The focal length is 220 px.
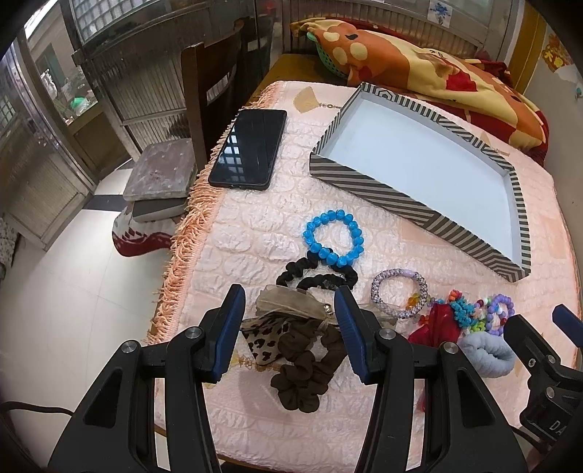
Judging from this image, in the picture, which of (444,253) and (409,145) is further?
(409,145)

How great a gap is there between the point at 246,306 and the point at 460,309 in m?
0.20

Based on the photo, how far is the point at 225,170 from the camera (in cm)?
25.5

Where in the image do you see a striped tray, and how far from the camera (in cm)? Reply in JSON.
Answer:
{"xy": [368, 184], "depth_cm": 21.4}

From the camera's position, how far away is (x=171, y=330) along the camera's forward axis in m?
0.18

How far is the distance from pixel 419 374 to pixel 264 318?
0.13 m

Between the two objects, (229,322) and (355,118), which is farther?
(355,118)

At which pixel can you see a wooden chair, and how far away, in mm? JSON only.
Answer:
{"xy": [204, 98], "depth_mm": 329}

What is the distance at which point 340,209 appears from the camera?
229 millimetres

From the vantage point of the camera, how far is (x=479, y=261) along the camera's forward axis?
0.661ft

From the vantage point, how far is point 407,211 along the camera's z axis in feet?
0.71

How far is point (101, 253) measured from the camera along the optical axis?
1.08m

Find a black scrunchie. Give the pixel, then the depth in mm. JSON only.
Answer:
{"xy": [317, 278], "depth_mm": 190}

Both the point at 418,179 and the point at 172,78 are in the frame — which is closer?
the point at 418,179

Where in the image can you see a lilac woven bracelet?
[399, 293]

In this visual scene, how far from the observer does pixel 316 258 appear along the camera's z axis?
0.677ft

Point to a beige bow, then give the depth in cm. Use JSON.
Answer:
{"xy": [290, 302], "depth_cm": 16.7}

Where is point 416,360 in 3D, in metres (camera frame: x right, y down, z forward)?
(0.047, 0.045, 0.064)

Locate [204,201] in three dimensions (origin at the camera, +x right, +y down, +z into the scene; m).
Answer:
(-0.097, -0.043, 0.245)

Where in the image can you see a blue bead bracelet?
(333,238)

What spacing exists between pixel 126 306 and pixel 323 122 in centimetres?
123.7

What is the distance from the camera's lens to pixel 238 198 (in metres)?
0.24

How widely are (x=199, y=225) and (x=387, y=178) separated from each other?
0.743 feet
